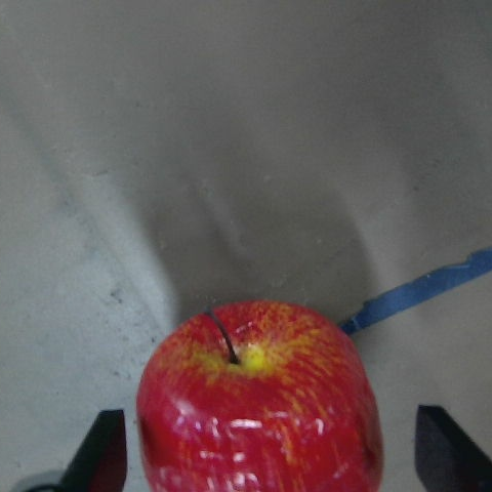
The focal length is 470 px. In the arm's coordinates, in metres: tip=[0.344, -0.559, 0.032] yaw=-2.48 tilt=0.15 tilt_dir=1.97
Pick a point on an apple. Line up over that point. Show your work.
Apple: pixel (256, 402)
Where the gripper would land: (266, 370)
Gap right in the picture ≈ -0.004 m
Gap up in the picture ≈ 0.024 m, after correcting for the viewing angle (in raw pixels, the point is below the landing spot)
Picture right, in the arm's axes = (cos(yaw), sin(yaw)) = (cos(-2.48), sin(-2.48)) = (-0.789, -0.614)
Picture up, in the arm's axes = (-sin(yaw), cos(yaw)) = (0.614, -0.789)
Move = gap right × picture right + gap up × picture up = -0.004 × (-0.789, -0.614) + 0.024 × (0.614, -0.789) = (0.018, -0.016) m
Target = tip + move = (0.344, -0.559) + (0.018, -0.016) = (0.362, -0.575) m
Length of the move = √(0.018² + (-0.016)²) = 0.024 m
Already lined up (within 0.02 m)? 0.024 ≥ 0.02, so no
